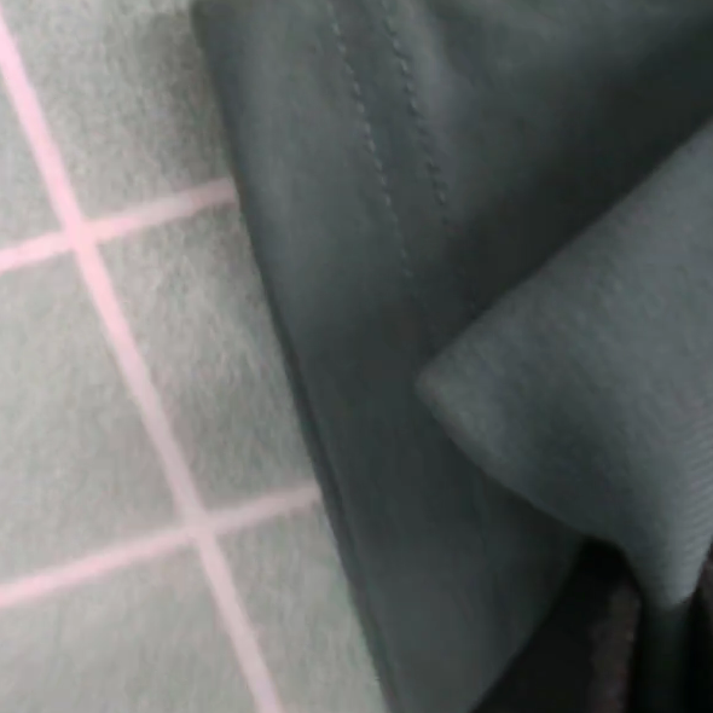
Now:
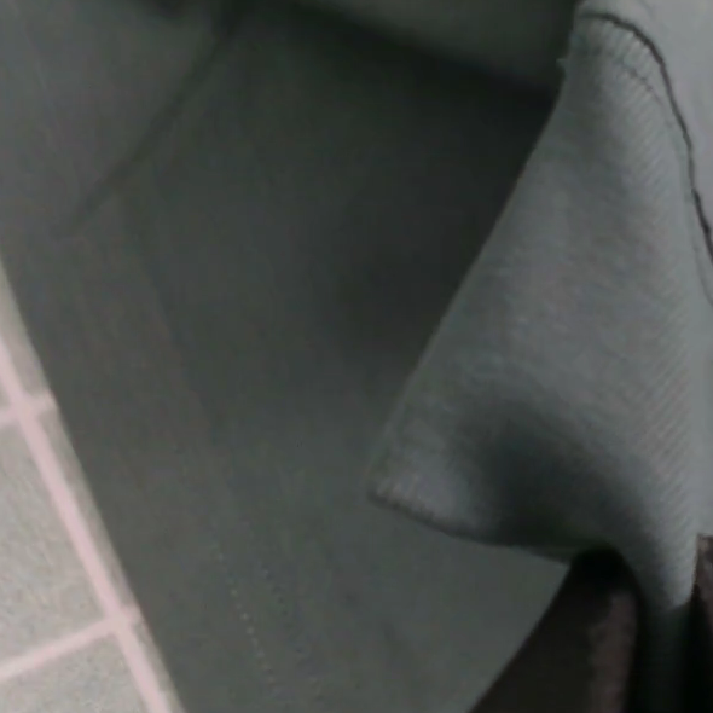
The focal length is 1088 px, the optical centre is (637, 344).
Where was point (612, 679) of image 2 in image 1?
on the gripper
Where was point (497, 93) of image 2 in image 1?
out of view
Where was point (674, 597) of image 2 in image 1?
on the gripper
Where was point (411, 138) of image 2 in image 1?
out of view
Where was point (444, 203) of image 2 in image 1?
out of view
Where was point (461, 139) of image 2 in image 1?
out of view
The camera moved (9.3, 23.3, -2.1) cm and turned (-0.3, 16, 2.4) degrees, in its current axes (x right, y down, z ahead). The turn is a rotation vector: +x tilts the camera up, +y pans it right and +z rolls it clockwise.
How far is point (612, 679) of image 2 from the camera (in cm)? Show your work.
Same point in image 1: it moves with the camera, so can't triangulate
Depth ≈ 8.5 cm
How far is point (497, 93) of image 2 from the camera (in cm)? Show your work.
Same point in image 1: out of view, so can't triangulate
Depth ≈ 19.8 cm
